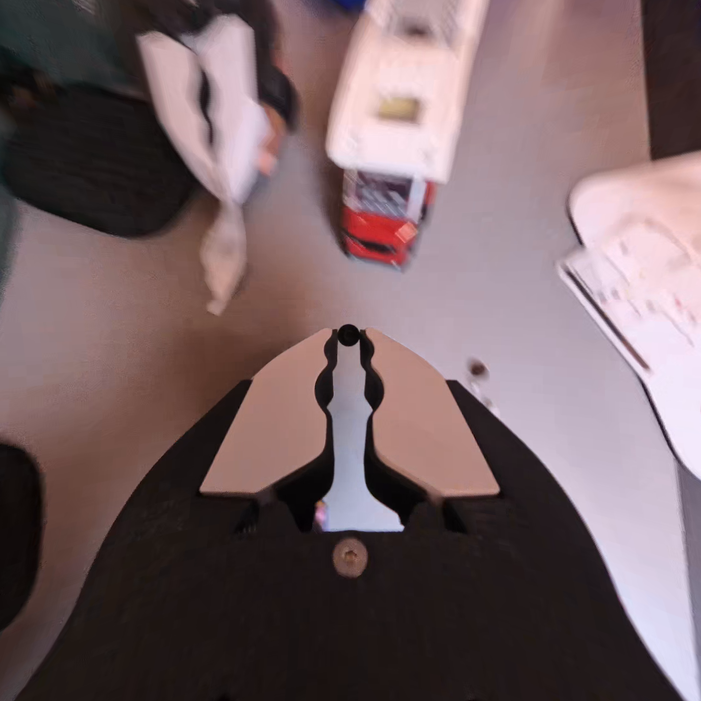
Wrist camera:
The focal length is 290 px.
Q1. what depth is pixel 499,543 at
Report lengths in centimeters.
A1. I'd estimate 5.5cm.

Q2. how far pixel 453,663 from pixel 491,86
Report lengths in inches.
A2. About 14.9in.

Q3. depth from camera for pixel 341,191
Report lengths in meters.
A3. Depth: 0.253m.

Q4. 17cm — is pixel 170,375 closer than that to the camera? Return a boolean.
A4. false

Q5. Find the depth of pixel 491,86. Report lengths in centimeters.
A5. Around 26.6cm.

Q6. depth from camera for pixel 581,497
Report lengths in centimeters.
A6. Pixel 581,497 sits about 18.9cm away.

